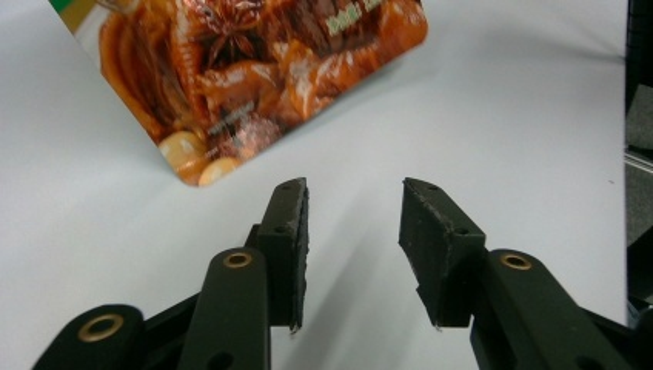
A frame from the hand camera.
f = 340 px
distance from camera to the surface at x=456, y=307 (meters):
0.077
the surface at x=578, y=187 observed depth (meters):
0.182
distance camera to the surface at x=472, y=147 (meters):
0.192
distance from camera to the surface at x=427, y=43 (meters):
0.248
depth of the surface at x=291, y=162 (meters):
0.176
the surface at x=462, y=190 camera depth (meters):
0.174
